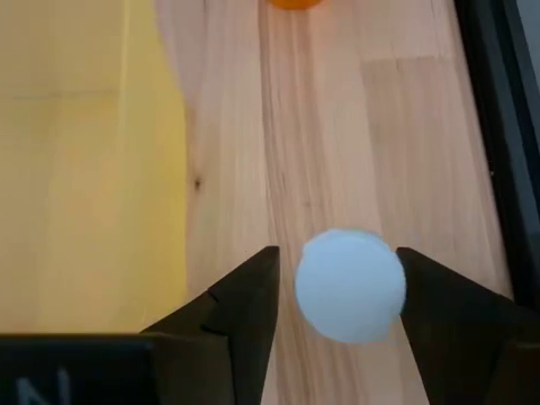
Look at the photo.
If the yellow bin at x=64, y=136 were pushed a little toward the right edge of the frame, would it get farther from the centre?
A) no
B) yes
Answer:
A
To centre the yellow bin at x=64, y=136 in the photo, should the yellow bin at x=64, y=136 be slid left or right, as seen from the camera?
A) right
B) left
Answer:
A
